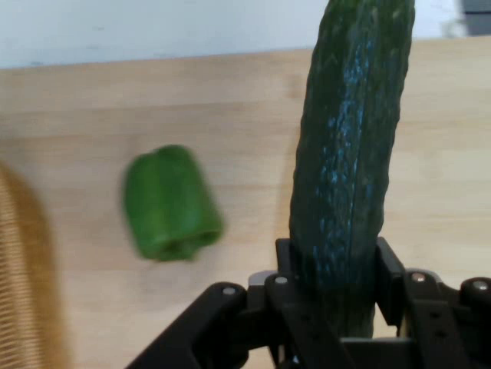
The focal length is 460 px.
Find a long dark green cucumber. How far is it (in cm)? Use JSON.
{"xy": [355, 84], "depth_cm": 14.5}
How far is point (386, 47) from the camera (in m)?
0.145
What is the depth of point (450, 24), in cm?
37.2
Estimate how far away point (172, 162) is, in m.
0.331
